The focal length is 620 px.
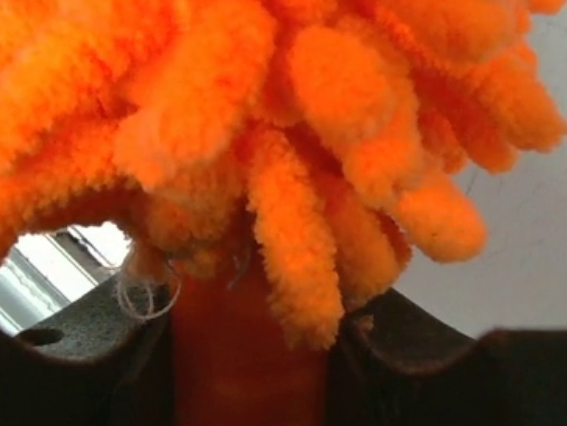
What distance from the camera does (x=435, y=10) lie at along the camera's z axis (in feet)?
0.224

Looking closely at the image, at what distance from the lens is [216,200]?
0.073 m

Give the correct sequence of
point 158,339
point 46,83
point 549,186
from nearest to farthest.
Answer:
1. point 46,83
2. point 158,339
3. point 549,186

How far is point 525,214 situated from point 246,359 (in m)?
0.148

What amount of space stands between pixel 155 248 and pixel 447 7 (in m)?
0.048

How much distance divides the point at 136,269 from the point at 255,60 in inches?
1.55

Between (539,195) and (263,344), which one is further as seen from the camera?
(539,195)

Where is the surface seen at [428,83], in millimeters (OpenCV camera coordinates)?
(18, -16, 77)

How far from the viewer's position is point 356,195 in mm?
77

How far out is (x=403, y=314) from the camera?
0.295 ft

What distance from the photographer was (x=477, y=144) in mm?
84

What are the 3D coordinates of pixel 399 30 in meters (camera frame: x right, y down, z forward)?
(0.013, -0.021, 0.071)

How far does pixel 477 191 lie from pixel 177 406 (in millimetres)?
141

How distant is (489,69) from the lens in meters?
0.075

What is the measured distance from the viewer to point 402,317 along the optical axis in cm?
8.9

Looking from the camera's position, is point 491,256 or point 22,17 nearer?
point 22,17

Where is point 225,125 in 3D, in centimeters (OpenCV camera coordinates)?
(-0.6, -0.9, 6.3)

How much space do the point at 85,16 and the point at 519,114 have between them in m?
0.052

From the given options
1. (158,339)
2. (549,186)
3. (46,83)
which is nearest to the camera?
(46,83)

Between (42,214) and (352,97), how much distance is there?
0.120ft

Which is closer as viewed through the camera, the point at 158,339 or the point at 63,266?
the point at 158,339

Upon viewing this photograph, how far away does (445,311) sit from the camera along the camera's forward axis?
21.6 cm

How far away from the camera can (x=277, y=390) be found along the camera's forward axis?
3.61 inches
